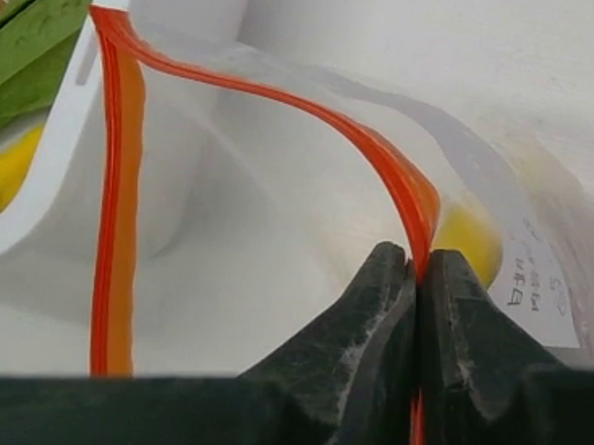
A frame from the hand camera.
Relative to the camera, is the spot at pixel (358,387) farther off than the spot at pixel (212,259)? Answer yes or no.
No.
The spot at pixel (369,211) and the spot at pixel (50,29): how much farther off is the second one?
Approx. 0.077 metres.
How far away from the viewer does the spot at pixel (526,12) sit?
Approx. 0.411 metres.
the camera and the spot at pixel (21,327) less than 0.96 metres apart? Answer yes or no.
Yes.
